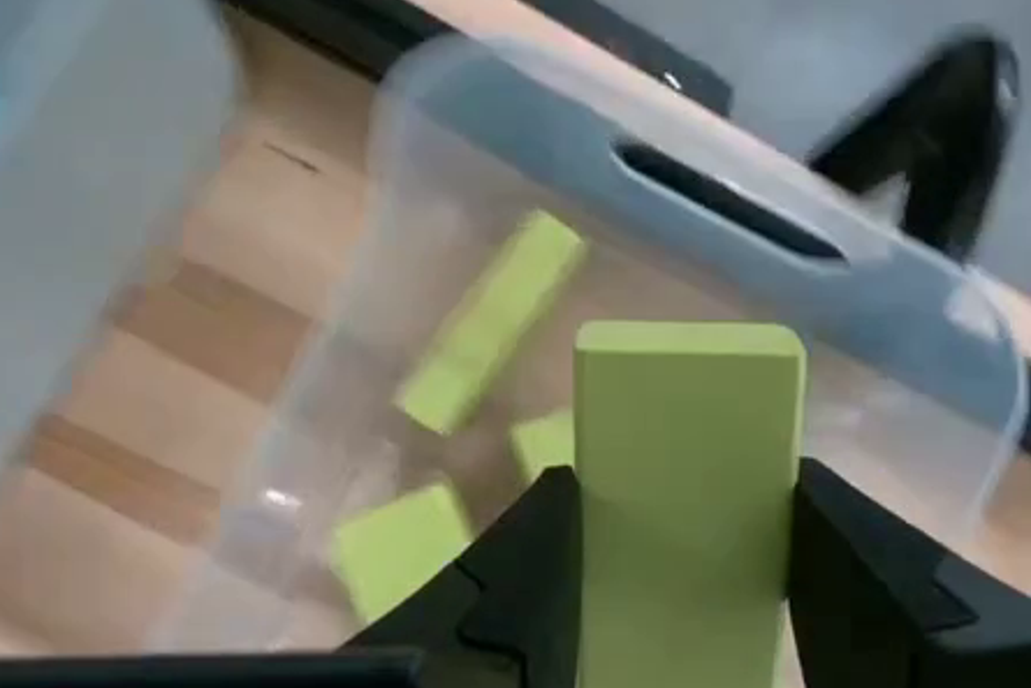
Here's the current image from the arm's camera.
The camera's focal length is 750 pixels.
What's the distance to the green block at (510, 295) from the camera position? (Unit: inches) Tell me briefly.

The camera sees the green block at (510, 295) at a depth of 7 inches.

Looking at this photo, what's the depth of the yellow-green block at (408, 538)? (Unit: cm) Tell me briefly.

The distance from the camera to the yellow-green block at (408, 538) is 18 centimeters.

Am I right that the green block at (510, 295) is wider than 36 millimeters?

Nope.

